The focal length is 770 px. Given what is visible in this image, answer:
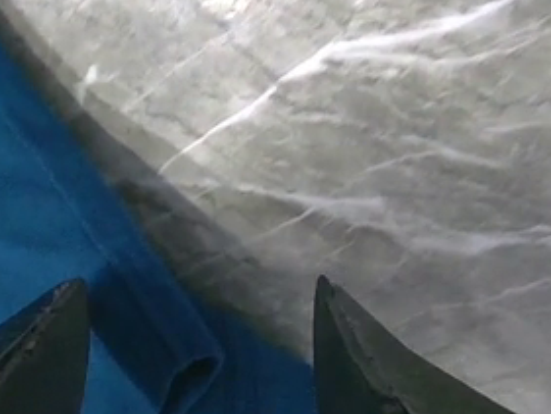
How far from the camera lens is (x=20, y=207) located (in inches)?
6.67

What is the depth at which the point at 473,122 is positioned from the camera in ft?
0.479

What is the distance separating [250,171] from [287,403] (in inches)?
2.24

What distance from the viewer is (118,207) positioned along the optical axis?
16.9cm

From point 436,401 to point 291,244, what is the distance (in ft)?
0.275

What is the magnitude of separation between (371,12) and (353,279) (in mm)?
58

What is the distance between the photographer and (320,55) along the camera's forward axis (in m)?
0.148

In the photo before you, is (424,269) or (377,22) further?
(424,269)

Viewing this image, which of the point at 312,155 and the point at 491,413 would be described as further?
the point at 312,155

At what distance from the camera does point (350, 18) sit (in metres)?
0.144

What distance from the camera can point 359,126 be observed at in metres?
0.153

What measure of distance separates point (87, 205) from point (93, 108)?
21 mm

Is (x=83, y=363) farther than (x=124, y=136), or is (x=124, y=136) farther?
(x=124, y=136)

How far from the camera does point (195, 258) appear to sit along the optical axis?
179 mm

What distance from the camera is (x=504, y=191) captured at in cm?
15.1

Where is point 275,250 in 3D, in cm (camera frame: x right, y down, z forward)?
(0.0, 1.0, 17.2)

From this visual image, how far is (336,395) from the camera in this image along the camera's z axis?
0.115 m

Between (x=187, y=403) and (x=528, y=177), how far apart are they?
8.6 cm

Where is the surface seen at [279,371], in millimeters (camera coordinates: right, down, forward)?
(1, 39, 182)

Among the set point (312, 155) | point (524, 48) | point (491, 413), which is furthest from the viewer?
point (312, 155)

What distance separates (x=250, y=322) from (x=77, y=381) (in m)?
0.058

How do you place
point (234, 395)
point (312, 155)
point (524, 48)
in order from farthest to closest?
point (234, 395)
point (312, 155)
point (524, 48)

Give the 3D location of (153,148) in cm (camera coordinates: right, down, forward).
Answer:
(-2.7, -1.3, 16.9)
